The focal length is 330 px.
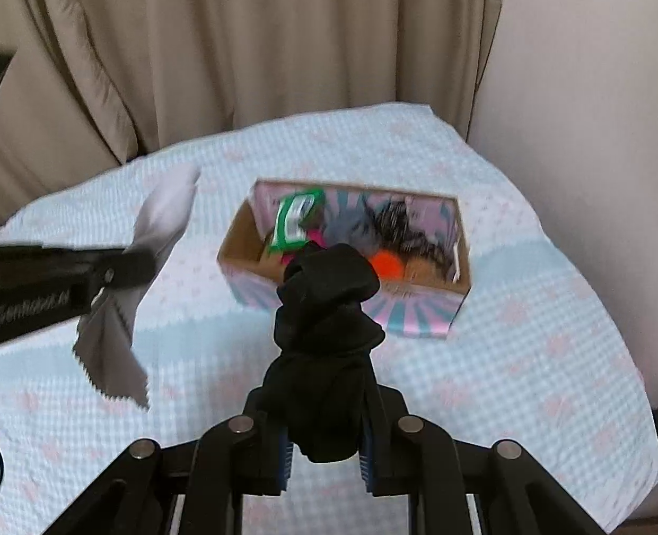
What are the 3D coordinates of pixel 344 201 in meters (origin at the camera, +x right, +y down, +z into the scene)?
(0.023, -0.098, 0.484)

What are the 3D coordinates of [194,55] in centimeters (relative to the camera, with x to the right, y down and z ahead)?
(-33.0, -53.3, 64.5)

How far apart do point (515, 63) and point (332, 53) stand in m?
0.48

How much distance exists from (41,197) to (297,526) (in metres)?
1.12

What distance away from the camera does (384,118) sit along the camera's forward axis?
0.72 metres

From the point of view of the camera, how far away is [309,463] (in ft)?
1.10

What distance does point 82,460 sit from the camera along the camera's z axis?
306mm

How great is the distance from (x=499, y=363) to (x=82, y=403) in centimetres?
60.7

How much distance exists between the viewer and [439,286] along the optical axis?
352 mm

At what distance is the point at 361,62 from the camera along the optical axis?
77.4 cm

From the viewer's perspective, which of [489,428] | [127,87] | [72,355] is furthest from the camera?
[127,87]

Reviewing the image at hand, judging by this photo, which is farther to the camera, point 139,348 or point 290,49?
point 290,49

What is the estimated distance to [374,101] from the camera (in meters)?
0.86

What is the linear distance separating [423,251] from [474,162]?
37.6cm

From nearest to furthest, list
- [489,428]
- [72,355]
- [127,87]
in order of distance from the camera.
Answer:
[489,428]
[72,355]
[127,87]

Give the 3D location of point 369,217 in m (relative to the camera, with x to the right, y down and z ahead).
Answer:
(0.058, -0.071, 0.458)

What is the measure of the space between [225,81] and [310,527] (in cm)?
97.6

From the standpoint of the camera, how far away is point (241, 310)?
1.500ft

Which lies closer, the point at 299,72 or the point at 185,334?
the point at 185,334

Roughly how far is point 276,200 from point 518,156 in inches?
25.66

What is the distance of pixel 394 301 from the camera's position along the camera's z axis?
1.247 ft

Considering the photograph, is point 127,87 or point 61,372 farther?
point 127,87

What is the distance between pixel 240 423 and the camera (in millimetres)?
77
